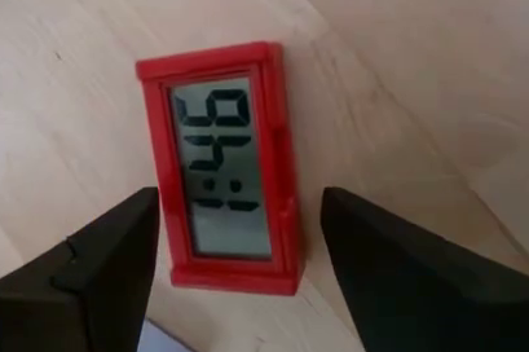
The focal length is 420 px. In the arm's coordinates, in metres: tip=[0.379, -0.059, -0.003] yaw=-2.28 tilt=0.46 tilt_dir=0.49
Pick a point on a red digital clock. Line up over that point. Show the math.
Red digital clock: pixel (223, 168)
Going straight down, the gripper lands at: (248, 203)
Offset right in the picture ~ -0.005 m
Offset up in the picture ~ 0.010 m
Picture right, in the arm's axes = (cos(yaw), sin(yaw)) = (cos(-2.28), sin(-2.28)) = (-0.651, -0.759)
Picture up, in the arm's axes = (-sin(yaw), cos(yaw)) = (0.759, -0.651)
Move = offset right * picture right + offset up * picture up = -0.005 * (-0.651, -0.759) + 0.010 * (0.759, -0.651) = (0.011, -0.003) m
Goal = tip + move = (0.379, -0.059) + (0.011, -0.003) = (0.390, -0.062) m
Distance to move = sqrt(0.011**2 + (-0.003)**2) = 0.011 m
Already lined up (within 0.02 m)? 0.011 < 0.02, so yes
